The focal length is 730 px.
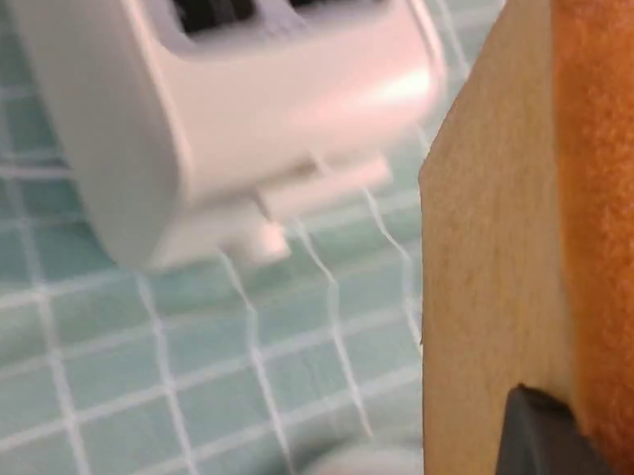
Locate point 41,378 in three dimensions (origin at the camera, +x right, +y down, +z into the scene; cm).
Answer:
(-13.4, 6.9, 35.4)

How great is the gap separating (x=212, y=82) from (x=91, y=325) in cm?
17.0

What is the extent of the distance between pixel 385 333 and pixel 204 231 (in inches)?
6.25

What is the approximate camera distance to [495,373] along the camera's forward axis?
132 mm

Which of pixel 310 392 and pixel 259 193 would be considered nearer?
pixel 259 193

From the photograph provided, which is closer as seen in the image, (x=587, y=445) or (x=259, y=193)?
(x=587, y=445)

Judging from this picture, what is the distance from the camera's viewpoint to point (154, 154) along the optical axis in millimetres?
250

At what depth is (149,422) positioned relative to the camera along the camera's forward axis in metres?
0.369

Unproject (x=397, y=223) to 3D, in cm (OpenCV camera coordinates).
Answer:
(5.0, -0.9, 45.7)

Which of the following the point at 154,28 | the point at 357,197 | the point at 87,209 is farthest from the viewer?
the point at 357,197

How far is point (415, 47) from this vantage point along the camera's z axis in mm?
282

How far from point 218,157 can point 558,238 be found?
0.163m

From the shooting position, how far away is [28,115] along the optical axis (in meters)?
0.381

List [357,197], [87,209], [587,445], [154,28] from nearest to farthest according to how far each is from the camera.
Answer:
[587,445] < [154,28] < [87,209] < [357,197]

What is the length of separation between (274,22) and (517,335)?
17.9 cm

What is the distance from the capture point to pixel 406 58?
280 millimetres

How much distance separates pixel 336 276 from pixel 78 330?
0.146 meters

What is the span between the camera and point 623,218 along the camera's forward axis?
10.1cm

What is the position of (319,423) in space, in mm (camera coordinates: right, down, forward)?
(1, 104, 405)

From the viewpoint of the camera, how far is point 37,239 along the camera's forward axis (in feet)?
1.215

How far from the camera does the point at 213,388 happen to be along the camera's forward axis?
38.7 centimetres
